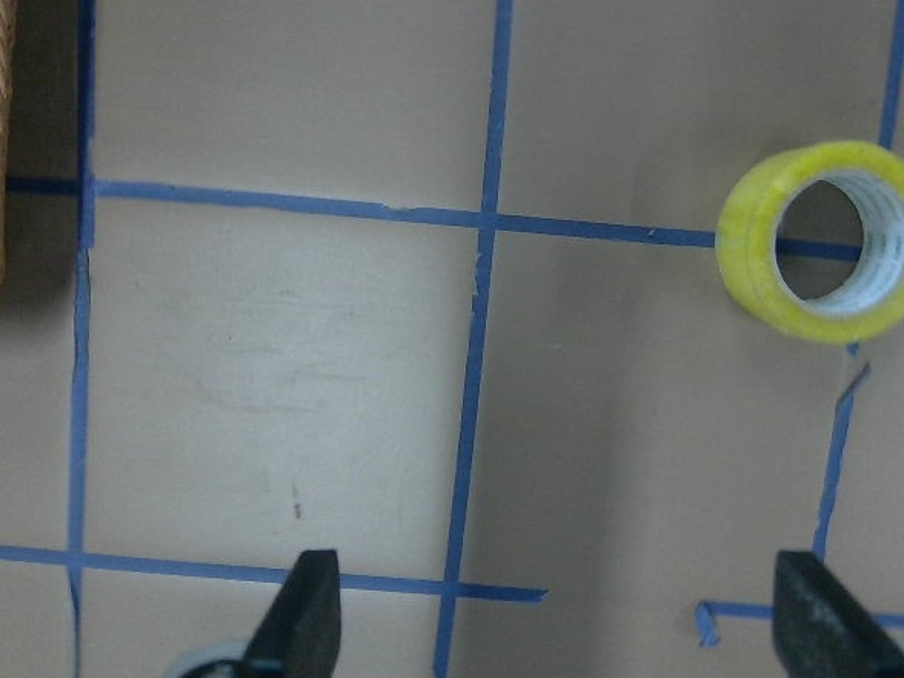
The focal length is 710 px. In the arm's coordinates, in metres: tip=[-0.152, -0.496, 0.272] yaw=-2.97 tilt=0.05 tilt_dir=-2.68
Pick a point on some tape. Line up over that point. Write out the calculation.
Tape: pixel (889, 197)
Going straight down, the gripper lands at: (497, 358)
Gap right in the image ≈ 0.226 m
Gap up in the image ≈ 0.093 m
Image right, in the arm's axes = (cos(yaw), sin(yaw)) = (cos(-2.97), sin(-2.97)) = (-0.985, -0.171)
Image up, in the arm's axes = (-sin(yaw), cos(yaw)) = (0.171, -0.985)
Move = gap right · image right + gap up · image up = 0.226 · (-0.985, -0.171) + 0.093 · (0.171, -0.985) = (-0.207, -0.130) m
Goal = tip + move = (-0.152, -0.496) + (-0.207, -0.130) = (-0.359, -0.626) m
Distance to move = √((-0.207)² + (-0.130)²) = 0.244 m
Lined up before moving (within 0.02 m)? 0.244 ≥ 0.02, so no
